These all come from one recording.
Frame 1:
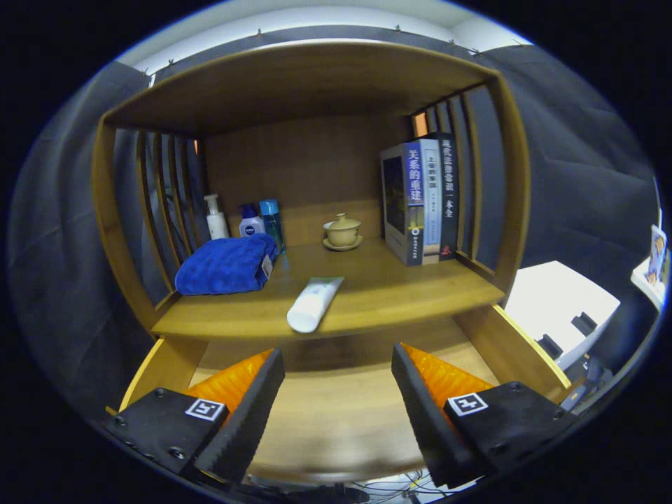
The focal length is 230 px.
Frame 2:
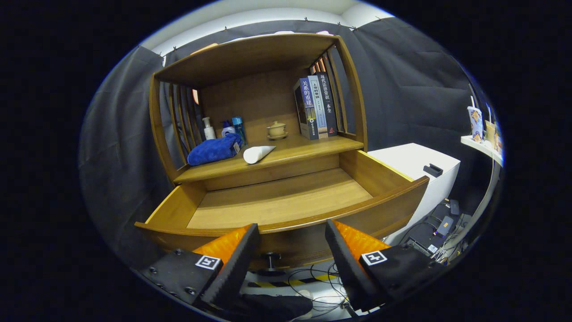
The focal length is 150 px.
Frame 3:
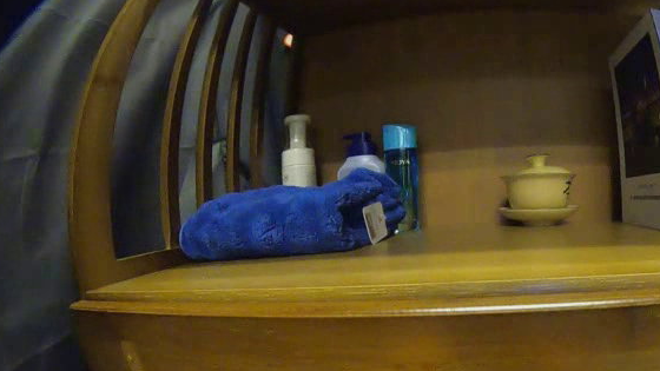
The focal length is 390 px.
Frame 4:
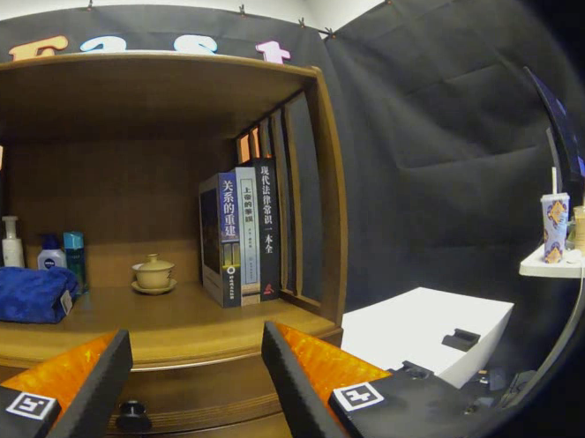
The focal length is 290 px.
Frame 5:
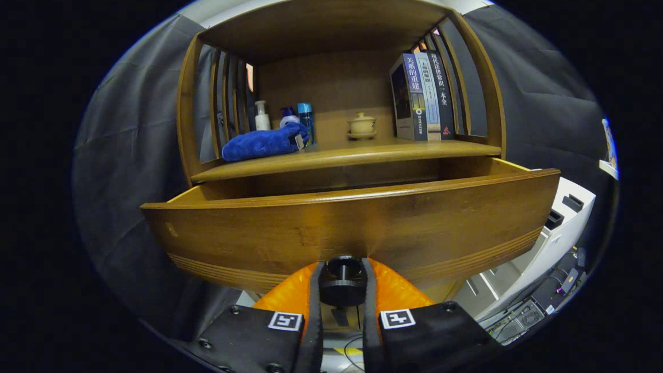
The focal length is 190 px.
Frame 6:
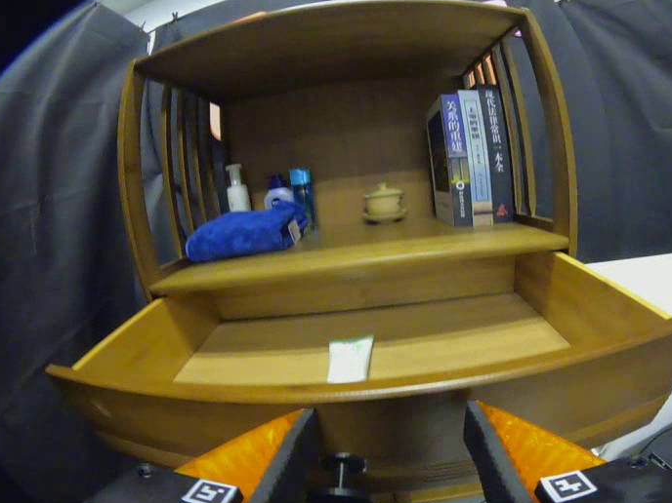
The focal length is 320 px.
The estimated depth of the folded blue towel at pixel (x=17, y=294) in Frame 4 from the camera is 261 mm.
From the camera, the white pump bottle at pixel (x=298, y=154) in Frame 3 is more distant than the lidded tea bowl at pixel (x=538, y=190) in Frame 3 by 165 mm.
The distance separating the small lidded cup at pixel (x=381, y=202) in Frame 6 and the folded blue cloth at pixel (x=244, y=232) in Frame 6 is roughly 276 mm.
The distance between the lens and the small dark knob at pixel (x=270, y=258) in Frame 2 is 175 mm.
